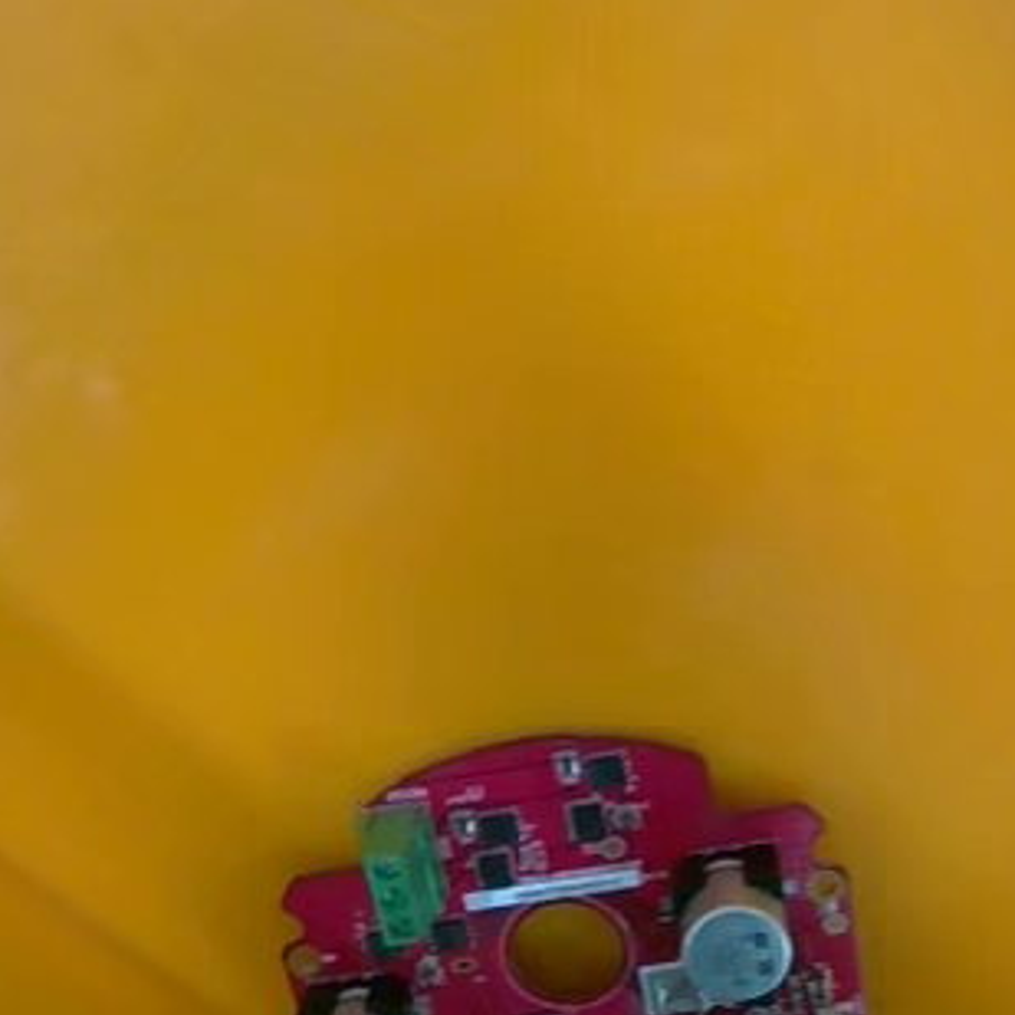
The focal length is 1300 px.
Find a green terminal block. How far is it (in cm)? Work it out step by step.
Location: (402, 865)
Opposite edges: (389, 804), (419, 939)
Size in pixels = √((419 − 389)² + (939 − 804)²) = 138 px
Real size ≈ 2.0 cm
Depth = focal length × real size ÷ size in pixels = 1300 × 2.0 ÷ 138 = 18.8 cm
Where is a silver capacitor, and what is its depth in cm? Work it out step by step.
Location: (730, 937)
Opposite edges: (737, 862), (737, 1003)
Size in pixels = 1003 − 862 = 141 px
Real size ≈ 2.0 cm
Depth = focal length × real size ÷ size in pixels = 1300 × 2.0 ÷ 141 = 18.4 cm
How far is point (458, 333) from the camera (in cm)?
16.7
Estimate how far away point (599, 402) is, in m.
0.171
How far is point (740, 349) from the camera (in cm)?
16.8
